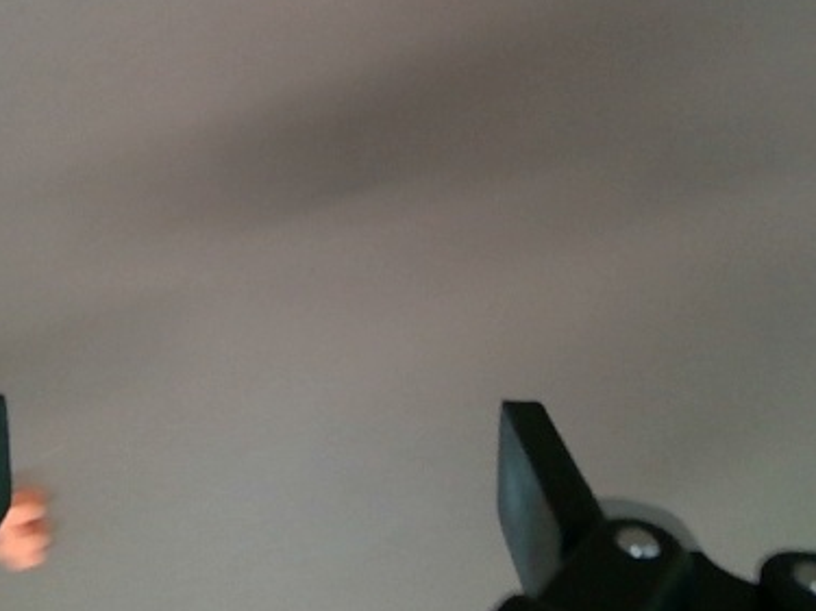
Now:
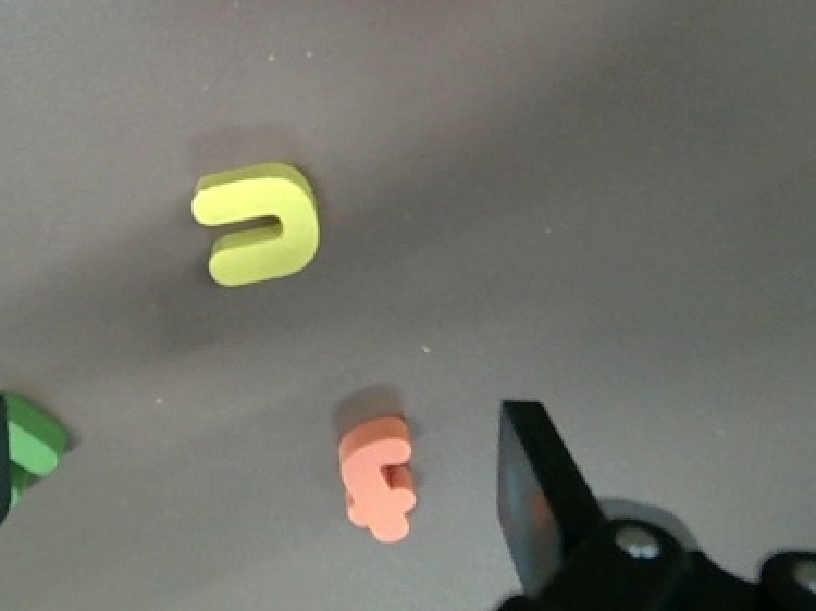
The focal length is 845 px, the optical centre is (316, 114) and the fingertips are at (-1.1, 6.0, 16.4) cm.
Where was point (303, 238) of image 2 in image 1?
out of view
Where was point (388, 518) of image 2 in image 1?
[17, 556]
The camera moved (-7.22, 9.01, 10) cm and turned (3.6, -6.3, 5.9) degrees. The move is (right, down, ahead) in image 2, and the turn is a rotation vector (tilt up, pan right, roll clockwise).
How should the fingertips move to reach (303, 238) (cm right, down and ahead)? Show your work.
In image 1: out of view, so can't triangulate
Depth by eye: about 17.3 cm
Right of the camera = (x - centre x) * depth / focal length = (303 - 316) * 17.3 / 845 = -0.3 cm
Down from the camera = (y - centre y) * depth / focal length = (238 - 114) * 17.3 / 845 = 2.5 cm
From the fingertips = (right, down, depth) - fingertips = (-0.3, 2.5, 17.3) - (-1.1, 6.0, 16.4) = (0.8, -3.5, 0.9) cm
Would the fingertips close on that exact spot? no
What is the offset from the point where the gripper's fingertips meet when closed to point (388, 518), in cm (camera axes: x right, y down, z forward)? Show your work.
In image 1: (17, 556)
Lens distortion: small
Corrected for the turn = (17, 556) rotated by (-3.6, 6.3, -5.9) degrees = (158, 636)
Disparity in x = 158 - 388 = -230 px
Pixels from centre = 158 - 316 = -158 px
Depth = (focal length * move right - pixels from centre * move ahead) / disparity = (845 * (-7.22) - (-158) * 10) / (-230) = (-6100.9 - (-1580)) / (-230) = -4520.9 / (-230) = 19.7 cm
Right of the camera = (x - centre x) * depth / focal length = (388 - 316) * 19.7 / 845 = 1.7 cm
Down from the camera = (y - centre y) * depth / focal length = (518 - 114) * 19.7 / 845 = 9.4 cm
From the fingertips = (right, down, depth) - fingertips = (1.7, 9.4, 19.7) - (-1.1, 6.0, 16.4) = (2.8, 3.4, 3.3) cm
Would the fingertips close on that exact spot? no
